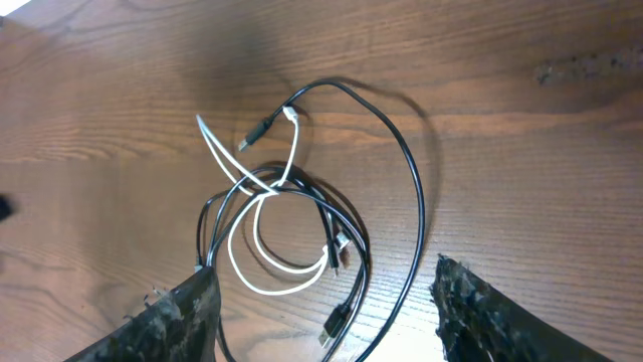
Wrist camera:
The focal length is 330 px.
The distance from the camera to pixel (613, 278) is 20.7 cm.
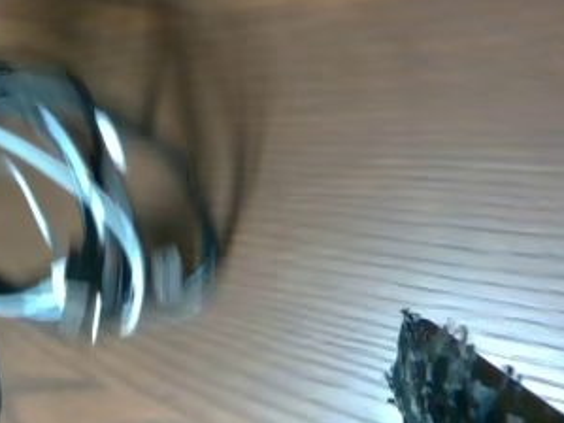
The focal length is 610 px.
The distance from the camera to pixel (183, 219) is 27.3 cm.
